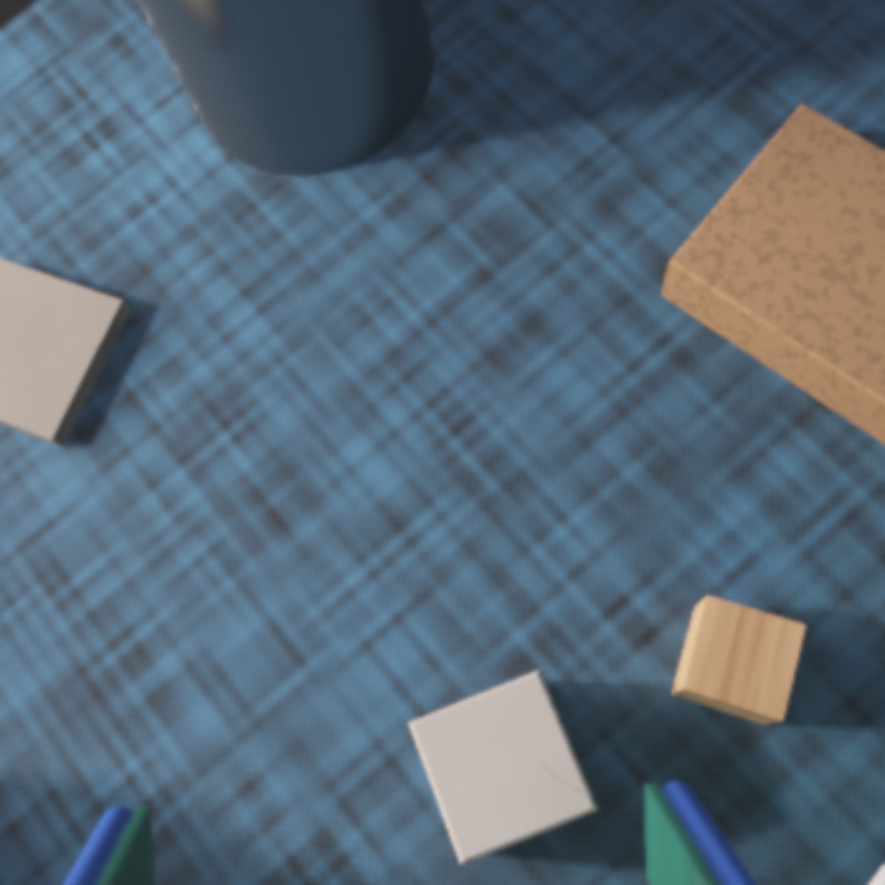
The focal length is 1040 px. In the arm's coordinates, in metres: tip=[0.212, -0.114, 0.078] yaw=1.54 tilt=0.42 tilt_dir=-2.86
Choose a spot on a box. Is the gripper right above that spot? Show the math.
Box: at (878, 290)
Where the gripper would land: (468, 804)
Gap right in the picture ≈ 0.113 m
Gap up in the picture ≈ 0.122 m
Picture right, in the arm's axes = (cos(yaw), sin(yaw)) = (cos(1.54), sin(1.54)) = (0.031, 1.000)
Picture up, in the arm's axes = (-sin(yaw), cos(yaw)) = (-1.000, 0.031)
Move = gap right × picture right + gap up × picture up = 0.113 × (0.031, 1.000) + 0.122 × (-1.000, 0.031) = (-0.118, 0.117) m
New position = tip + move = (0.212, -0.114) + (-0.118, 0.117) = (0.094, 0.003) m
Distance to move = √((-0.118)² + 0.117²) = 0.166 m
Lined up (within 0.02 m)? 0.166 ≥ 0.02, so no
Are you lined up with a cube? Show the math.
Cube: at (500, 767)
Where the gripper would land: (468, 804)
Gap right in the picture ≈ 0.008 m
Gap up in the picture ≈ 0.007 m
Picture right, in the arm's axes = (cos(yaw), sin(yaw)) = (cos(1.54), sin(1.54)) = (0.031, 1.000)
Picture up, in the arm's axes = (-sin(yaw), cos(yaw)) = (-1.000, 0.031)
Move = gap right × picture right + gap up × picture up = 0.008 × (0.031, 1.000) + 0.007 × (-1.000, 0.031) = (-0.007, 0.008) m
New position = tip + move = (0.212, -0.114) + (-0.007, 0.008) = (0.205, -0.106) m
Distance to move = √((-0.007)² + 0.008²) = 0.011 m
Lined up (within 0.02 m)? 0.011 < 0.02, so yes
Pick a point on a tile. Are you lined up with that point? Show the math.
Tile: at (26, 351)
Where the gripper would land: (468, 804)
Gap right in the picture ≈ -0.128 m
Gap up in the picture ≈ 0.134 m
Picture right, in the arm's axes = (cos(yaw), sin(yaw)) = (cos(1.54), sin(1.54)) = (0.031, 1.000)
Picture up, in the arm's axes = (-sin(yaw), cos(yaw)) = (-1.000, 0.031)
Move = gap right × picture right + gap up × picture up = -0.128 × (0.031, 1.000) + 0.134 × (-1.000, 0.031) = (-0.138, -0.124) m
New position = tip + move = (0.212, -0.114) + (-0.138, -0.124) = (0.074, -0.238) m
Distance to move = √((-0.138)² + (-0.124)²) = 0.186 m
Lined up (within 0.02 m)? 0.186 ≥ 0.02, so no
